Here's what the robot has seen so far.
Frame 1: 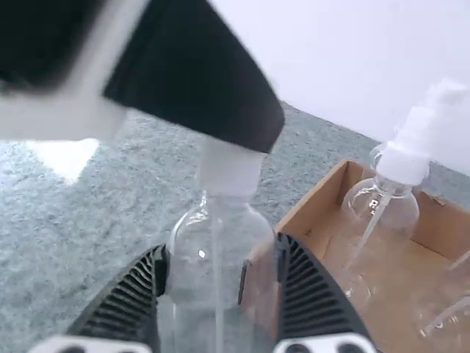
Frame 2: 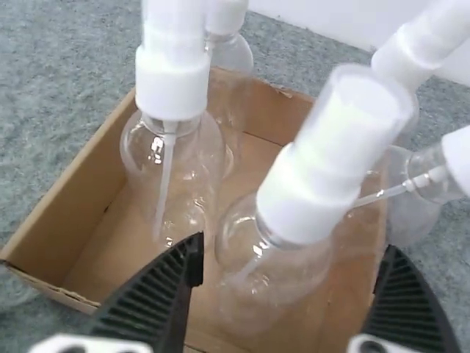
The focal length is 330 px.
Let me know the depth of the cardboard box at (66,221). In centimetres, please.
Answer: 15.9
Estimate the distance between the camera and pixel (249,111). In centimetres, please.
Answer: 22.5
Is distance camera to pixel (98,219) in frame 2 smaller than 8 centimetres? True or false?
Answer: False
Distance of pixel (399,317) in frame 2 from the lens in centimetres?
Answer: 8.2
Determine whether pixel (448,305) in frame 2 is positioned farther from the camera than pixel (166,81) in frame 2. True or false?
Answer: True
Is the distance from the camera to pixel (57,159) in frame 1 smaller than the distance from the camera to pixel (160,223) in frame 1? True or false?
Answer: False
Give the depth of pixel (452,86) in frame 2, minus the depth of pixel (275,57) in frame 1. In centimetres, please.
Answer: -15.6
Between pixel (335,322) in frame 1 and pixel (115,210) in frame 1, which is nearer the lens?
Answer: pixel (335,322) in frame 1
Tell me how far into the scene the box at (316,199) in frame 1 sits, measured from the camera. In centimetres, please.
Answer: 25.6
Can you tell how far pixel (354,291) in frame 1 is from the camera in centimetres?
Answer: 24.0
